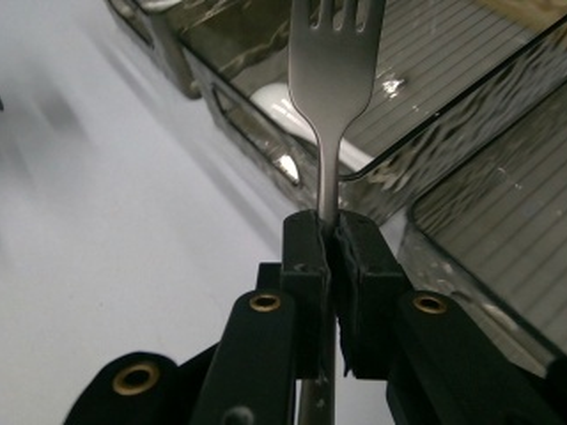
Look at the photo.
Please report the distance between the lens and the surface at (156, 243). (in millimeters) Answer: 249 millimetres.
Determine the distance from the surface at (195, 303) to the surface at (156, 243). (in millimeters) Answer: 51 millimetres.
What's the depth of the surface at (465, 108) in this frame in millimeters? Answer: 186 millimetres.
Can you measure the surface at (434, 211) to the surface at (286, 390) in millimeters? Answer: 151 millimetres.
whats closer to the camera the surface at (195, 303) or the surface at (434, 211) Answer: The surface at (434, 211).
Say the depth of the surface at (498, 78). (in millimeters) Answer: 186 millimetres.
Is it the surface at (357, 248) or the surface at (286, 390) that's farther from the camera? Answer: The surface at (357, 248).
